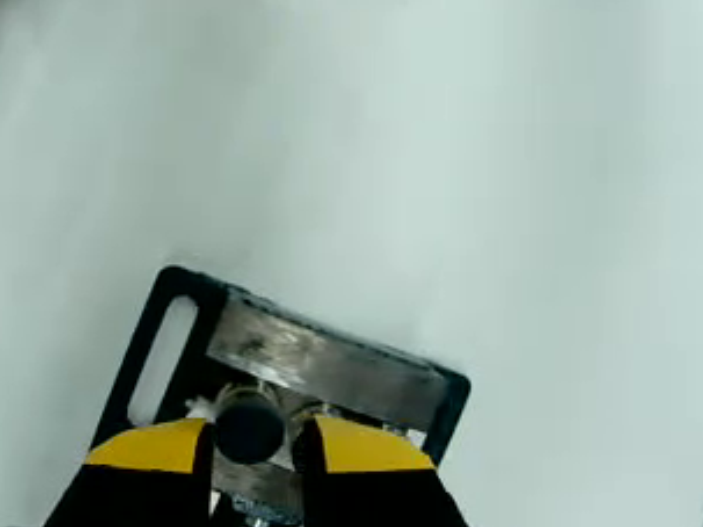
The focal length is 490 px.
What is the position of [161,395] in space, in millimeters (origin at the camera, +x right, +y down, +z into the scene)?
(-72, 54, 180)

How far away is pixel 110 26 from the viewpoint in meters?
0.182

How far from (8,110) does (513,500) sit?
298 mm

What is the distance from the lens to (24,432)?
0.167 m

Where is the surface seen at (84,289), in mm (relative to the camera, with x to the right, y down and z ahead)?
(-105, 13, 176)

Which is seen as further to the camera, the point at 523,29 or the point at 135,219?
the point at 523,29

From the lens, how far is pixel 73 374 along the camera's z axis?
0.173 metres

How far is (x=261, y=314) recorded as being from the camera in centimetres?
14.9

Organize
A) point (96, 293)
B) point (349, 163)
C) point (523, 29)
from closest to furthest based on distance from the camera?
1. point (96, 293)
2. point (349, 163)
3. point (523, 29)

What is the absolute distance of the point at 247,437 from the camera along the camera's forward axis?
0.111 m

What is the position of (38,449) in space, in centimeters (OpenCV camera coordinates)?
(-12.6, 8.5, 16.8)

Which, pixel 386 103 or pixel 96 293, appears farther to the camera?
pixel 386 103

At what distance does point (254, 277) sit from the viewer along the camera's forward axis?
0.191 metres

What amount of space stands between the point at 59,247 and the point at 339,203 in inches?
4.63

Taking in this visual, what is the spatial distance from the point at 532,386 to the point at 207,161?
17.7cm

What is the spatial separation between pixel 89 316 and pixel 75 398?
1.40 inches

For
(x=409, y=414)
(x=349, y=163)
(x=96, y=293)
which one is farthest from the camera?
(x=349, y=163)

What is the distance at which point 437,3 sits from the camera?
0.711 ft

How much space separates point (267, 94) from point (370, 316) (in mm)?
102

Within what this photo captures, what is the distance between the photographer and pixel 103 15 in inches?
7.14

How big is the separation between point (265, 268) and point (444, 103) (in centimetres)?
10.8

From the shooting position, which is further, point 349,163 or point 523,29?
point 523,29

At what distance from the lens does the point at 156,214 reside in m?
0.184
